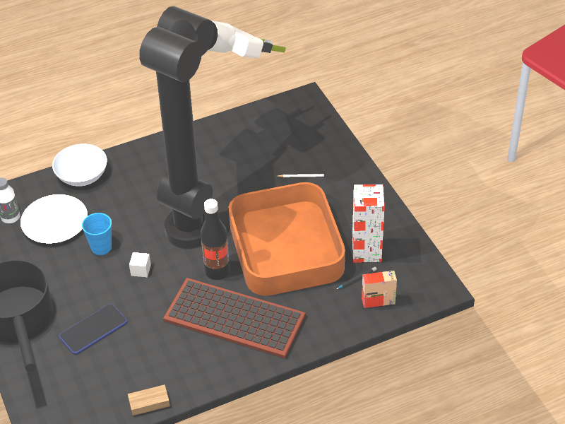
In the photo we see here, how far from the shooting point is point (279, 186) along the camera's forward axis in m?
2.936

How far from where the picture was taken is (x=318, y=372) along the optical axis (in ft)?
11.473

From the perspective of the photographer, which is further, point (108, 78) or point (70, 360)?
point (108, 78)

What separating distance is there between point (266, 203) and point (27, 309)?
63.6 centimetres

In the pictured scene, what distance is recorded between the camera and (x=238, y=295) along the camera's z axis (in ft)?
9.080

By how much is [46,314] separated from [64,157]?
0.517 meters

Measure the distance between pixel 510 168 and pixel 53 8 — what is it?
192.9cm

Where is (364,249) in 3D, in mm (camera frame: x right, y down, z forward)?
(193, 88, 2813)

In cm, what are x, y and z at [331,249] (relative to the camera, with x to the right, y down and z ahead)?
(11.8, 9.0, 287.6)

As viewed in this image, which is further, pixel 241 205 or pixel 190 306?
pixel 241 205

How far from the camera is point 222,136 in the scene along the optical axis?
3.161m

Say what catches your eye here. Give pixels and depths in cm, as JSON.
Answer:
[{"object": "box", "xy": [378, 289], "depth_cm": 271.1}, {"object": "bottle", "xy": [214, 243], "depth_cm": 272.7}]

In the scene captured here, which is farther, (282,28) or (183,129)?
(282,28)

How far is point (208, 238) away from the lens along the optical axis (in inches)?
107.09

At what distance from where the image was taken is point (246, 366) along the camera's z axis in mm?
2650

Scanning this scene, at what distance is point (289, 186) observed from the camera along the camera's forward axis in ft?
9.634

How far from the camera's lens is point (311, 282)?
2.789m

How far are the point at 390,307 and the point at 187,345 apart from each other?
1.564 feet
